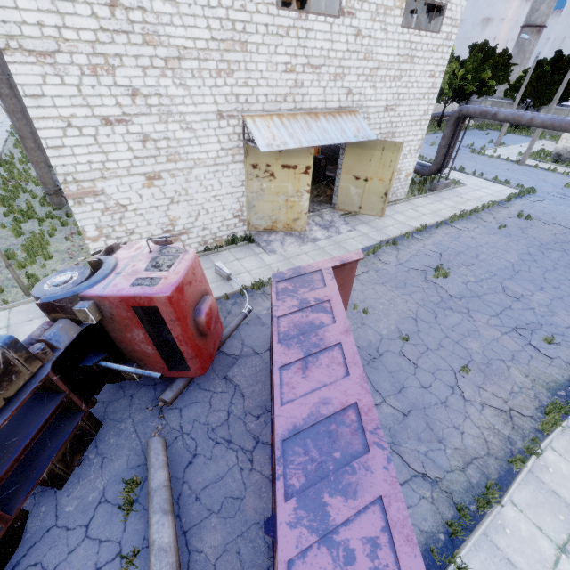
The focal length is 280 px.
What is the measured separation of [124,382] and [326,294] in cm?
602

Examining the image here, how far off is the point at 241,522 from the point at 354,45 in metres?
16.3

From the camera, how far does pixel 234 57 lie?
9773 millimetres

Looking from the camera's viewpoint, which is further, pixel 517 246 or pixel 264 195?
pixel 517 246

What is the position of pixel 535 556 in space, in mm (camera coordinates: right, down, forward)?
(4677, 5059, 5316)

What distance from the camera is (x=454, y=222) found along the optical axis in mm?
16766

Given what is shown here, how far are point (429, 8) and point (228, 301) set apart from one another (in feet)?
60.1

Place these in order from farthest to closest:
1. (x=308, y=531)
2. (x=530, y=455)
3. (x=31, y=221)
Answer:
1. (x=31, y=221)
2. (x=530, y=455)
3. (x=308, y=531)

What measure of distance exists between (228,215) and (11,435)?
1005cm

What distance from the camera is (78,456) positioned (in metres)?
6.18

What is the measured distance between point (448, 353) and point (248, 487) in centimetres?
700

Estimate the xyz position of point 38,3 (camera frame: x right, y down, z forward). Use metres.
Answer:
(-6.00, -6.87, 6.95)

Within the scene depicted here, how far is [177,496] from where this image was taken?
5.79 metres

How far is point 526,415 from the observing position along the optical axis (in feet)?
24.3

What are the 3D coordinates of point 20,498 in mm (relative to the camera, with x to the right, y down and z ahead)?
(-4568, 3690, 4930)

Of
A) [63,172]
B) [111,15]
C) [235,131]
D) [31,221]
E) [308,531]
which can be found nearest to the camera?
[308,531]

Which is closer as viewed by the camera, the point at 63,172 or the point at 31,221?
the point at 63,172

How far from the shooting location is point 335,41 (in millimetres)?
11336

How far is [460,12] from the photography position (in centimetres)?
1385

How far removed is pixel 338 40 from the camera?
11391 millimetres

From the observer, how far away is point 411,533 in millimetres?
3033

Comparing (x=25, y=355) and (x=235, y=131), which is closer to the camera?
(x=25, y=355)

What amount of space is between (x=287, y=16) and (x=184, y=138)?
18.1 ft
